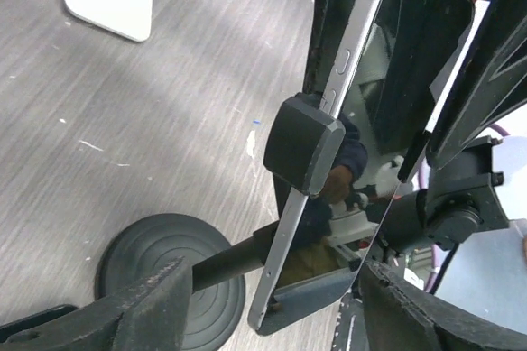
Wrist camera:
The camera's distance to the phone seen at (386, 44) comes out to 119 millimeters.
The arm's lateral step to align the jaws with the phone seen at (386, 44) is 35 millimeters right.
